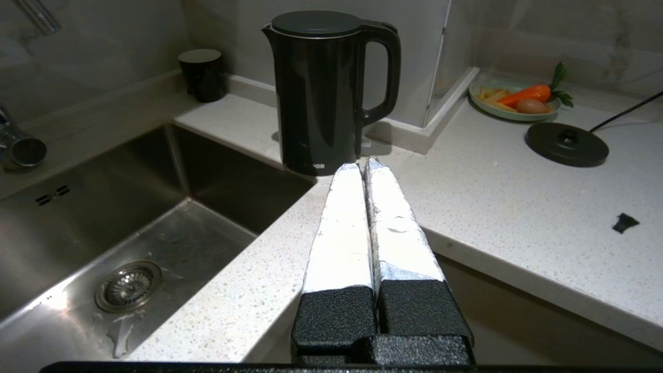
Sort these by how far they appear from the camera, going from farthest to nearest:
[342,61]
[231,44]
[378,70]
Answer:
[231,44]
[378,70]
[342,61]

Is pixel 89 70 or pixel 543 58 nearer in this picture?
pixel 89 70

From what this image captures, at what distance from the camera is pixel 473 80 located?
0.798 metres

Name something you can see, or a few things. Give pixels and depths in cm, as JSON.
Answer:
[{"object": "glossy black electric kettle", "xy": [323, 90], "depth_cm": 46.2}, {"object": "white speckled counter", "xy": [496, 207], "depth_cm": 51.0}, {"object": "steel sink", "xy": [124, 228], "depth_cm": 69.6}]

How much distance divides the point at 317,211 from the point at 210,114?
0.362 m

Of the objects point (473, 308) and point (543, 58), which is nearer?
point (473, 308)

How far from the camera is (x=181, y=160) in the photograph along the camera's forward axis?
0.738m

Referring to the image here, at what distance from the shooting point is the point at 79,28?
0.571 m

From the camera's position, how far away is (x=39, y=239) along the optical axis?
22.18 inches

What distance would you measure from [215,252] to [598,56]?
3.017 ft

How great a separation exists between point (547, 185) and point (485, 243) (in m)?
0.193

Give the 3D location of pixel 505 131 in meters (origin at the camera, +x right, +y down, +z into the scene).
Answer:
(0.351, -0.122, 0.679)

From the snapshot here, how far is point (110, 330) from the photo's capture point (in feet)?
1.903

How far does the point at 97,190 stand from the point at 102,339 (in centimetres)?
26.2

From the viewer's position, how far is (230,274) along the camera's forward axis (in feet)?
1.335

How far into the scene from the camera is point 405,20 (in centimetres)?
49.4

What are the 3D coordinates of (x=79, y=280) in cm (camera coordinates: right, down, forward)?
(-48.6, 17.1, 63.9)

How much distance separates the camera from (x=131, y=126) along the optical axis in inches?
25.63
